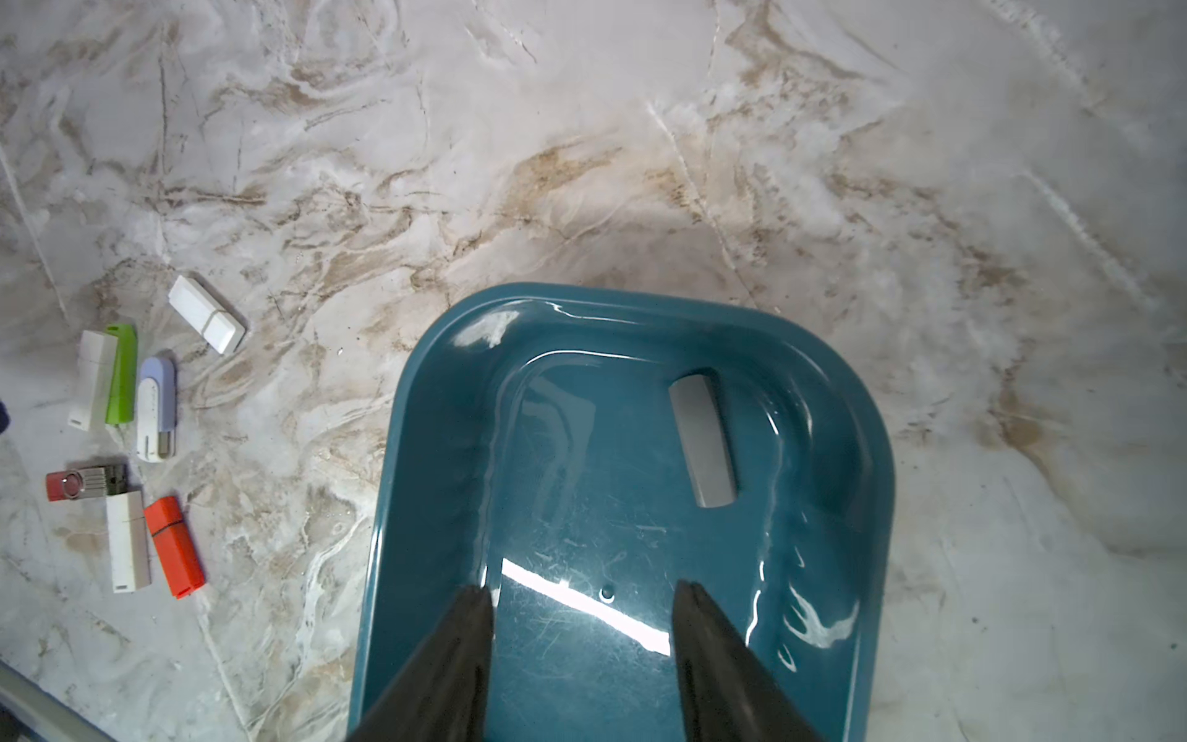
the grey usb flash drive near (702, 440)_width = 19 mm.
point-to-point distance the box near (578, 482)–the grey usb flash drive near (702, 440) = 61 mm.
